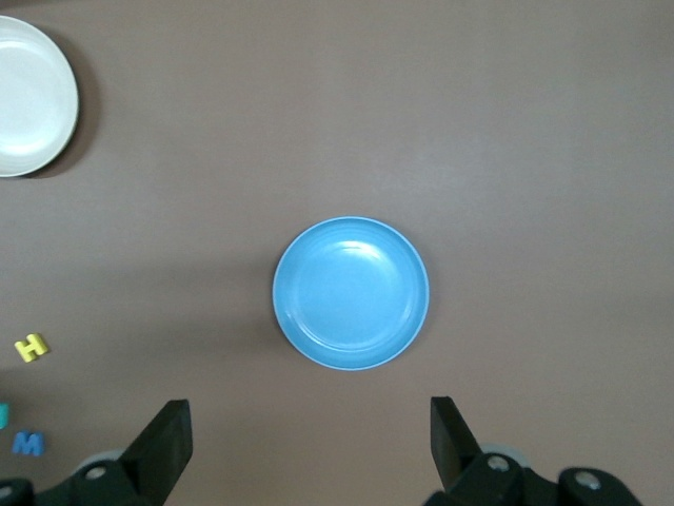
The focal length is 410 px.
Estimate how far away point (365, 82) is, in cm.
52.0
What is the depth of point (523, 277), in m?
0.532
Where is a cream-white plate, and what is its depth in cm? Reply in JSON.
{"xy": [38, 86], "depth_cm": 52.9}
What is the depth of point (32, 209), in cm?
54.6
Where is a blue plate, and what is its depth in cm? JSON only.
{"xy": [350, 290], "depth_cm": 53.4}
